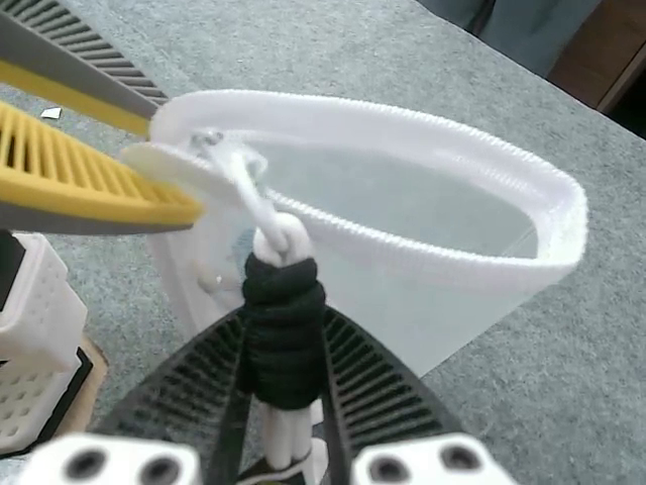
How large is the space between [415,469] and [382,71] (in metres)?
0.453

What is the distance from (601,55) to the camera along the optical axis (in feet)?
3.169

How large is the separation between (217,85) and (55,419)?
12.15 inches

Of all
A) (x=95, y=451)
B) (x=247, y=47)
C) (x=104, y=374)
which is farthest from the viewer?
(x=247, y=47)

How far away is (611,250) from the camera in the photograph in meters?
0.373

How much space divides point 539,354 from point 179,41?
432 mm

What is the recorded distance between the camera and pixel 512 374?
30.8cm

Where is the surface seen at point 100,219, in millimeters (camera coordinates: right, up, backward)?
(-52, 4, -110)

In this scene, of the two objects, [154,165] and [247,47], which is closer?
[154,165]

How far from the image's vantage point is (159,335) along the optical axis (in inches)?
11.90

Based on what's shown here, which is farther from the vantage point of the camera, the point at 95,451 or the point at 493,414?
the point at 493,414

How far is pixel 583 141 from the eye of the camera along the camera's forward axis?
443 mm

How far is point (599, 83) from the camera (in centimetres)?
101.0

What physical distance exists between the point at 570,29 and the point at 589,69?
21.2 cm

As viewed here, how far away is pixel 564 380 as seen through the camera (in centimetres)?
30.9

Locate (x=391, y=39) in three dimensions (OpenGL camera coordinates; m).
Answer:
(0.081, 0.215, -0.506)

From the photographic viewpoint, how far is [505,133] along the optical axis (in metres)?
0.440
